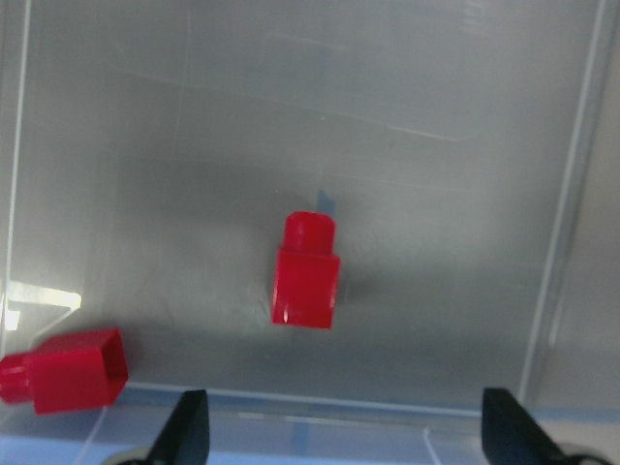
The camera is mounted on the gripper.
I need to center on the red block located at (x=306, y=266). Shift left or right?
left

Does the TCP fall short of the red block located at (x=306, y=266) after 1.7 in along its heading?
Yes.

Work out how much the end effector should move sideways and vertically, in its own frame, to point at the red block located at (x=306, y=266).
0.6 in left; 1.3 in up.

